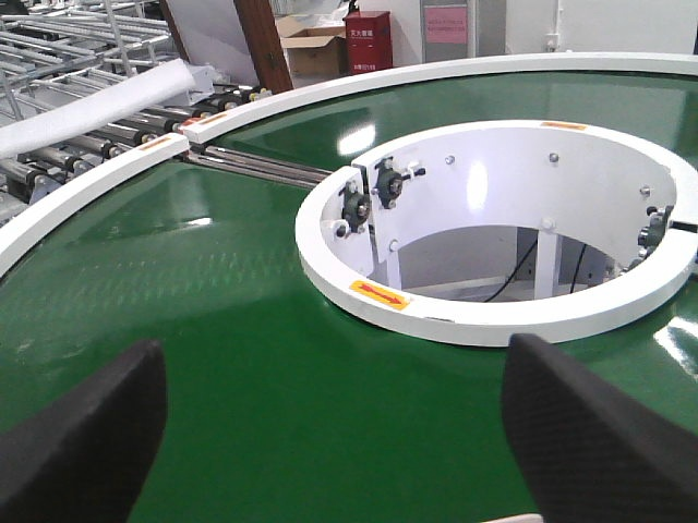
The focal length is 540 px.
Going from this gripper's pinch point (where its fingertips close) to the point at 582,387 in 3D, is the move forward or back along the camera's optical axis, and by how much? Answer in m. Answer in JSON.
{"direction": "back", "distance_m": 0.027}

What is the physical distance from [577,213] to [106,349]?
856mm

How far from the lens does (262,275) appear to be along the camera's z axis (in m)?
0.791

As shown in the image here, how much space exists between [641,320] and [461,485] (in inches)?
11.62

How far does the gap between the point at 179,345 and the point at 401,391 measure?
0.960 ft

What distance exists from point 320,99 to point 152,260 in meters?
0.811

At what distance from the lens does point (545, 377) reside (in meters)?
0.101

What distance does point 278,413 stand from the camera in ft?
1.854

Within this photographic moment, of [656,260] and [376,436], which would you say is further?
[656,260]

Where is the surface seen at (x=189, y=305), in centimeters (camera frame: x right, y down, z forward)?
(-20.4, 9.5, 75.3)

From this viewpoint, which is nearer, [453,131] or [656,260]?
[656,260]

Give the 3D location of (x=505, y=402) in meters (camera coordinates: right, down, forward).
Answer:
(0.040, 0.039, 0.126)

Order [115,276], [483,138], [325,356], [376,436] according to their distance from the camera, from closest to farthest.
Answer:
[376,436]
[325,356]
[115,276]
[483,138]

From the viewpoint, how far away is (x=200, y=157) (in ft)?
4.121

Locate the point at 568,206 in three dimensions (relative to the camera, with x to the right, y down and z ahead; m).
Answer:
(0.456, -0.061, 1.051)

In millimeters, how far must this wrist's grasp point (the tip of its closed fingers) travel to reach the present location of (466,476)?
413

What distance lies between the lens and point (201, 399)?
598mm

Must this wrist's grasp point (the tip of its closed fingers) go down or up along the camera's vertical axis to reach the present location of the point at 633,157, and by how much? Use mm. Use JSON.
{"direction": "up", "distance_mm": 163}

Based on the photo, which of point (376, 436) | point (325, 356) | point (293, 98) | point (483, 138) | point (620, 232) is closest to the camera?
point (376, 436)

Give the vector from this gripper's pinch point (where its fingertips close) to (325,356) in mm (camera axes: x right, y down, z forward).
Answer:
(-11, 109, 506)

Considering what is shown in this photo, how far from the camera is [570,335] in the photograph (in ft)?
1.921

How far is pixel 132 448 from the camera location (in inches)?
3.96

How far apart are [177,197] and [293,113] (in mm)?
504

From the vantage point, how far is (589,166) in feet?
3.224

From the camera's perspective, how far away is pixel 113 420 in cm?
9.2

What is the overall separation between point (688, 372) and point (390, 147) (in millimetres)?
653

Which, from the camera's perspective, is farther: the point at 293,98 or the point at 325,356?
the point at 293,98
